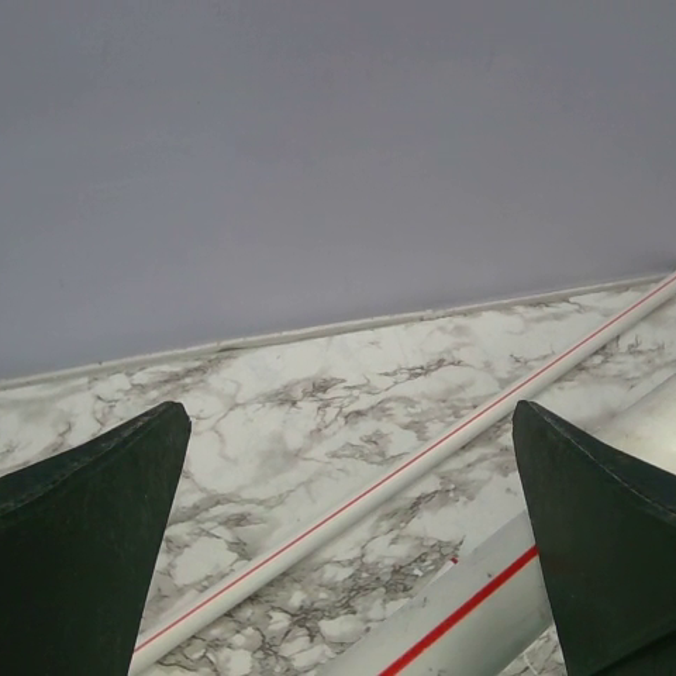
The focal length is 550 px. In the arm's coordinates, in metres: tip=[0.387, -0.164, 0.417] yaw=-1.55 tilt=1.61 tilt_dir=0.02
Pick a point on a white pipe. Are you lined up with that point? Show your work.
White pipe: pixel (178, 626)
Going straight down, the gripper lands: below the picture
Error right in the picture ≈ -0.148 m
Error up in the picture ≈ 0.047 m
Picture right, in the arm's axes = (cos(yaw), sin(yaw)) = (cos(-1.55), sin(-1.55)) = (0.021, -1.000)
Picture up, in the arm's axes = (-sin(yaw), cos(yaw)) = (1.000, 0.021)
Move = error right × picture right + error up × picture up = -0.148 × (0.021, -1.000) + 0.047 × (1.000, 0.021) = (0.044, 0.149) m
Goal = tip + move = (0.387, -0.164) + (0.044, 0.149) = (0.431, -0.015) m
Length of the move = √(0.044² + 0.149²) = 0.155 m
Lined up (within 0.02 m)? 0.155 ≥ 0.02, so no
